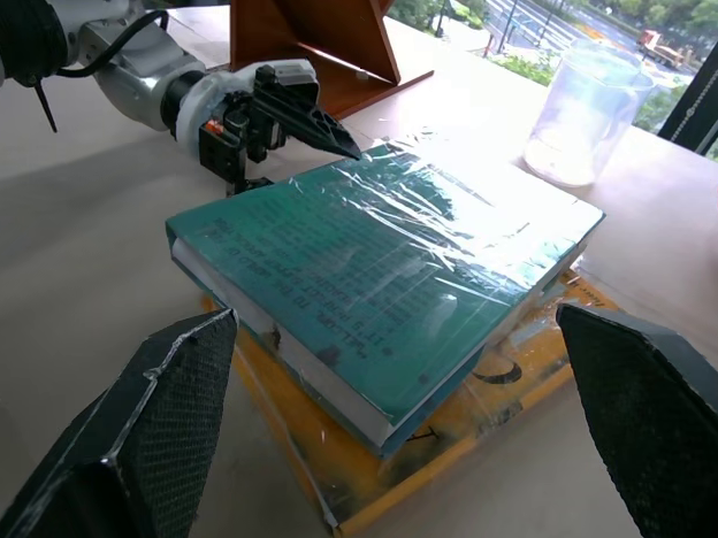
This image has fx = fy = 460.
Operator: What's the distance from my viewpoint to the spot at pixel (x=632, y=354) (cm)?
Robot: 7.6
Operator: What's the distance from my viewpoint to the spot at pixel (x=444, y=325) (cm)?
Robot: 19.1
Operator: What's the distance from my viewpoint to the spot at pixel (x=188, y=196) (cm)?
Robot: 31.7
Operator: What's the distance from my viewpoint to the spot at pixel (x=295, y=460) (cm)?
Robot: 18.8
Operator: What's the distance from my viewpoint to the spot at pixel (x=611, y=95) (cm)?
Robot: 36.5
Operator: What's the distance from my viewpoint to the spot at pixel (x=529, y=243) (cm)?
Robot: 25.1
